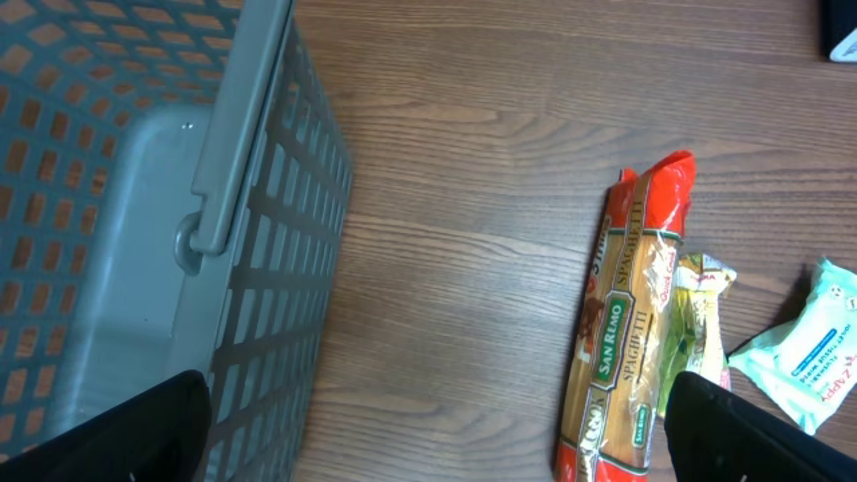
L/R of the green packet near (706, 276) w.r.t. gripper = right
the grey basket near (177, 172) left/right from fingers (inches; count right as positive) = -10.3
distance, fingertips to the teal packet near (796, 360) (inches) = 15.7
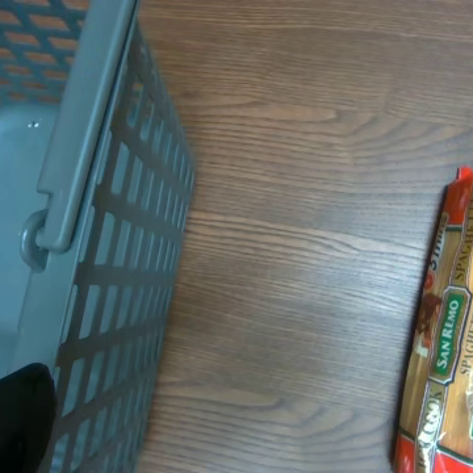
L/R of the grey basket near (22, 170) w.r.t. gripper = left
